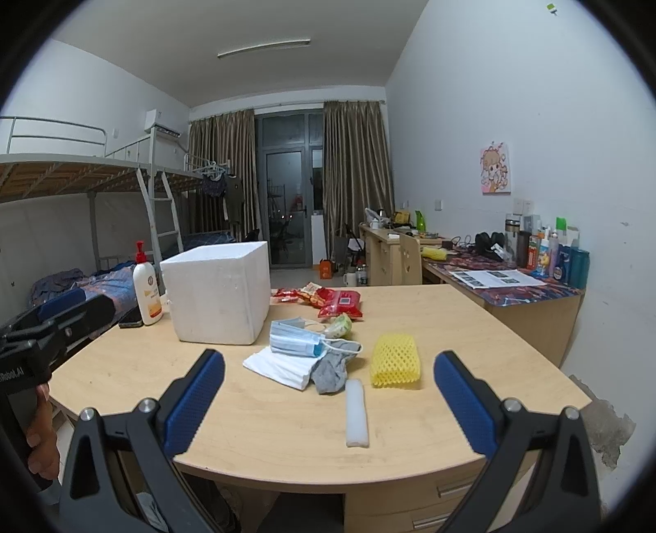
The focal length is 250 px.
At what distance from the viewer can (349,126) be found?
11.123 feet

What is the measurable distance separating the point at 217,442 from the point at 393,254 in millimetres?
1738

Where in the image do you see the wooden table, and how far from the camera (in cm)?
(471, 328), 45.1 cm

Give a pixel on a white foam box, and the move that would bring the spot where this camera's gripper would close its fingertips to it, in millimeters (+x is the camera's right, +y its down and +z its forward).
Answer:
(219,291), offset (-185, -16, 266)

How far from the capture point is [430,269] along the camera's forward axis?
100.2cm

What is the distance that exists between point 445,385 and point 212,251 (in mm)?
542

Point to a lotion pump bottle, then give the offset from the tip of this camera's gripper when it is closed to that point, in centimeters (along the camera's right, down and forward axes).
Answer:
[147, 291], offset (-42.3, -0.8, 34.6)

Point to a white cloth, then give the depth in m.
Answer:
(279,367), 0.342 m

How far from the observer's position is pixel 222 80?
103.73 inches

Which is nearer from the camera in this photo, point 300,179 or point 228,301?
point 228,301

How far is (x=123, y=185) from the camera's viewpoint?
1.868 m

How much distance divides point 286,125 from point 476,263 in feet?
12.438

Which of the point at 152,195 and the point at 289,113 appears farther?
the point at 289,113

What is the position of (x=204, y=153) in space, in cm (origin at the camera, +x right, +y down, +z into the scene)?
(-208.2, -209.6, 346.0)

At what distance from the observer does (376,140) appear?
11.275ft

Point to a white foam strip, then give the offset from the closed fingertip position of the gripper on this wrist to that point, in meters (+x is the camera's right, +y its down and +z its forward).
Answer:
[356, 412], offset (0.031, 0.117, 0.131)

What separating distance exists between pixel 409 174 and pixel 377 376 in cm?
300.0

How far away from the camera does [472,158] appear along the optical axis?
1.380 m

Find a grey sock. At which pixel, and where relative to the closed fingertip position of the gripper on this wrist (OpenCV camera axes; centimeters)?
[332,369], offset (0.4, 8.7, 20.2)

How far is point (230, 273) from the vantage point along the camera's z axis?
15.23 inches

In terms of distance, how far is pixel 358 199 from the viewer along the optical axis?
3685 mm

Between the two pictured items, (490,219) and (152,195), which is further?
(152,195)

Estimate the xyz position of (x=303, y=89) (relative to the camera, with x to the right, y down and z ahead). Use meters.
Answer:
(-0.410, -3.096, 3.237)
